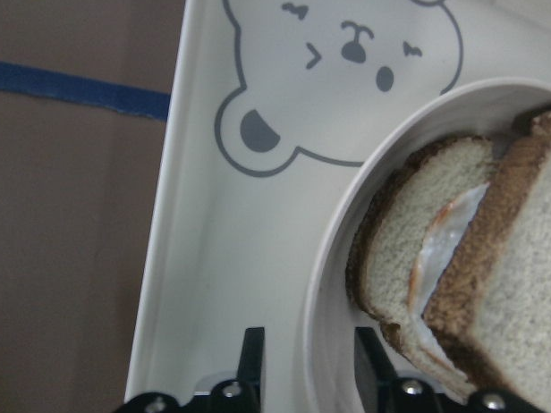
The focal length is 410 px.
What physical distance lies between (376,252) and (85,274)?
0.359 ft

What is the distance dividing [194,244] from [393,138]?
3.74 inches

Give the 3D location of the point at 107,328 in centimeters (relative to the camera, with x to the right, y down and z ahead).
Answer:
(-6.2, 4.5, 15.4)

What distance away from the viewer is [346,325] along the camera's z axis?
174mm

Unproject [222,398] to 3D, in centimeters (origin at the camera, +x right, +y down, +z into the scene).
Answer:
(-1.4, 5.1, 11.0)

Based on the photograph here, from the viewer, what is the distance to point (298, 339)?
0.181 meters

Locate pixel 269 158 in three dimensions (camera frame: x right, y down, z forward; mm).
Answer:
(-2, -19, 168)

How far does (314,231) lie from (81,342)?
9.9cm

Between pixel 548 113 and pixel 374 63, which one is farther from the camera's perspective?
pixel 374 63

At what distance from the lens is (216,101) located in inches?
6.22

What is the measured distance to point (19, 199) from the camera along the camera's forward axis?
140 mm

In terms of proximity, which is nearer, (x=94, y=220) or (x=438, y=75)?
(x=94, y=220)

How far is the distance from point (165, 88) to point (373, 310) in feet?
0.382

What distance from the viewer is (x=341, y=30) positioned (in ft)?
0.573

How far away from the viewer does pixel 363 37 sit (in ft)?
0.586

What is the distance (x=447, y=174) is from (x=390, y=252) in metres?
0.039

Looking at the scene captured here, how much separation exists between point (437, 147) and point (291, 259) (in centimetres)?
7.6

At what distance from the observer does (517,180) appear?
150 millimetres

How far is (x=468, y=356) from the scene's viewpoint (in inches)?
5.77

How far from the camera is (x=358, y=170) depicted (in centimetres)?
18.4

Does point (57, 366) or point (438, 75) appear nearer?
point (57, 366)
